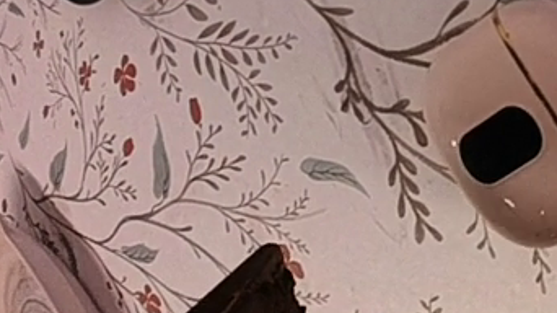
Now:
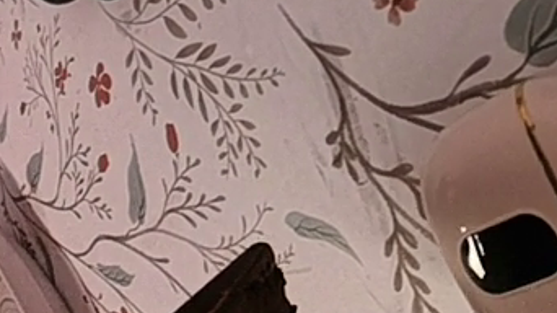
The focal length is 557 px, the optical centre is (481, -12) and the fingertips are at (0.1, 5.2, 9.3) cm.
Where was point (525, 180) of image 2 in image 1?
[505, 80]
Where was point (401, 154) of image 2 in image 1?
[399, 91]
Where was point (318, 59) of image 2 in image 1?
[326, 21]
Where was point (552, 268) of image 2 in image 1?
[535, 150]
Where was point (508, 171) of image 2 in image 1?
[491, 76]
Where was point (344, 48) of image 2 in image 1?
[348, 8]
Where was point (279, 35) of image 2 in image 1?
[291, 5]
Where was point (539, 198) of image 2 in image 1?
[519, 92]
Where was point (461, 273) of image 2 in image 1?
[459, 169]
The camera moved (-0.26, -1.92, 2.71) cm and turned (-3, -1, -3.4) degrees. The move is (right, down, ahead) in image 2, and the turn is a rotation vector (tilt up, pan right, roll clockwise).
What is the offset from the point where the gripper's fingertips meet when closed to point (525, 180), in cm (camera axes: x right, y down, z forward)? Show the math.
Match in image 1: (505, 80)
Lens distortion: small
With the camera's turn undone = (505, 80) rotated by (3, 1, 3.4) degrees = (510, 52)
Disparity in y = 52 - 180 = -128 px
Pixels from centre = 52 - (-12) = 64 px
Depth = (focal length * move down - pixels from centre * move ahead) / disparity = (557 * (-1.92) - 64 * 2.71) / (-128) = (-1069.44 - 173.44) / (-128) = -1242.88 / (-128) = 9.7 cm
Right of the camera ~ 0.8 cm
Down from the camera ~ 3.5 cm
From the fingertips = (right, down, depth) - fingertips = (0.8, 3.5, 9.7) - (0.1, 5.2, 9.3) = (0.7, -1.7, 0.4) cm
Between the fingers? maybe
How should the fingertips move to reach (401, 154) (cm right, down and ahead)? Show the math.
Match in image 1: (399, 91)
Lens distortion: small
With the camera's turn undone = (399, 91) rotated by (3, 1, 3.4) degrees = (404, 56)
Disparity in y = 56 - 154 = -98 px
Pixels from centre = 56 - (-12) = 68 px
Depth = (focal length * move down - pixels from centre * move ahead) / disparity = (557 * (-1.92) - 68 * 2.71) / (-98) = (-1069.44 - 184.28) / (-98) = -1253.72 / (-98) = 12.8 cm
Right of the camera = (x - centre x) * depth / focal length = (401 - 481) * 12.8 / 557 = -1.8 cm
Down from the camera = (y - centre y) * depth / focal length = (154 - (-12)) * 12.8 / 557 = 3.8 cm
From the fingertips = (right, down, depth) - fingertips = (-1.8, 3.8, 12.8) - (0.1, 5.2, 9.3) = (-1.9, -1.4, 3.5) cm
Between the fingers? no
